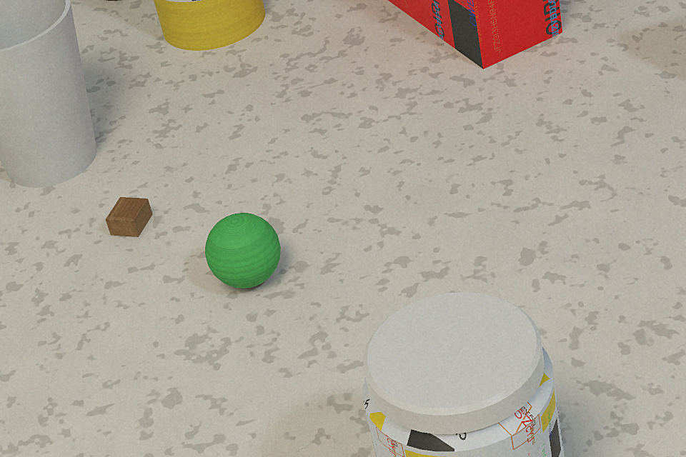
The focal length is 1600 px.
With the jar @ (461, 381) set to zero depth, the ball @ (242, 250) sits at 0.222m.
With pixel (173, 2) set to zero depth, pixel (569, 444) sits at -0.342m.
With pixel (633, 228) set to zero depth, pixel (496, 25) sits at 0.142m.
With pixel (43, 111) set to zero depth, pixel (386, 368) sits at -0.315m.
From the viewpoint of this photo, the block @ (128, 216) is 0.967m away.
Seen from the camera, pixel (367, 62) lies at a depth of 1.086m.
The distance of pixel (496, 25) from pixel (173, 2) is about 0.233m.
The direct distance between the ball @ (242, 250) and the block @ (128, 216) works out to 0.109m.
